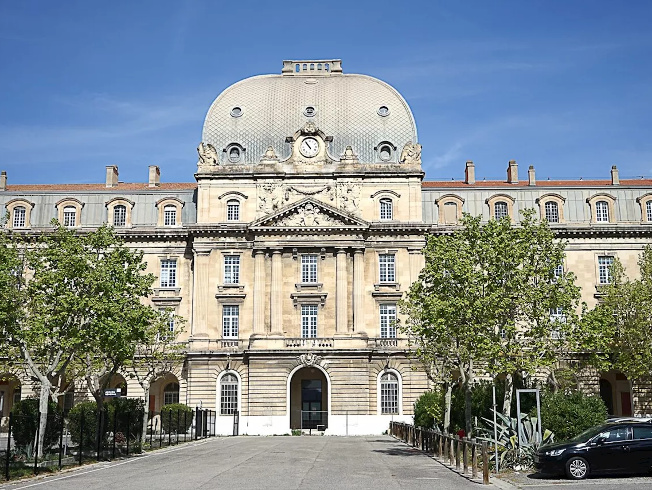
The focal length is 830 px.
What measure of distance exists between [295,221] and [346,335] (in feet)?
31.1

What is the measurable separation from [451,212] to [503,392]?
29.6 meters

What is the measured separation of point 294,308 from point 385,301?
22.9 ft

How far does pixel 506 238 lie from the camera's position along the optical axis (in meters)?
36.7

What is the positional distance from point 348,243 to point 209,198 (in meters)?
11.5

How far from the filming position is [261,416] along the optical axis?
199ft

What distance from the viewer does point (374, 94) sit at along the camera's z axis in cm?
6871

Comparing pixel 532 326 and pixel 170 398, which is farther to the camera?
pixel 170 398

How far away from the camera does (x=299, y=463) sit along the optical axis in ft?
107

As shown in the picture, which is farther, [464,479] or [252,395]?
[252,395]

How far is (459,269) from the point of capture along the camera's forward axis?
37149 mm

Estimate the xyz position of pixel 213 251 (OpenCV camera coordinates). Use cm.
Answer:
(-868, 53, 6408)

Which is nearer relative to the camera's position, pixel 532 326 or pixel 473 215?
pixel 532 326

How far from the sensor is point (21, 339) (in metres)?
35.2

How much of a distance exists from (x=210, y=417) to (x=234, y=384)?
3027mm

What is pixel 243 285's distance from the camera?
63.7 meters

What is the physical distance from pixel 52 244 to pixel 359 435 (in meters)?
29.1

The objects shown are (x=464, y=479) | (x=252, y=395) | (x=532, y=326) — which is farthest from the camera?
(x=252, y=395)

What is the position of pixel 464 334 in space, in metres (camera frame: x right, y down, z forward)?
(6.09, 3.94, 36.62)

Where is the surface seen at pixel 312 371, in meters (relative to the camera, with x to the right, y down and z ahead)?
(-1.07, 9.86, 64.77)

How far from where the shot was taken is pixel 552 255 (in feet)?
119

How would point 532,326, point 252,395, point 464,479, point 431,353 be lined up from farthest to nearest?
point 252,395 > point 431,353 > point 532,326 > point 464,479

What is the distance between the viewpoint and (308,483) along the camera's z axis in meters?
24.7
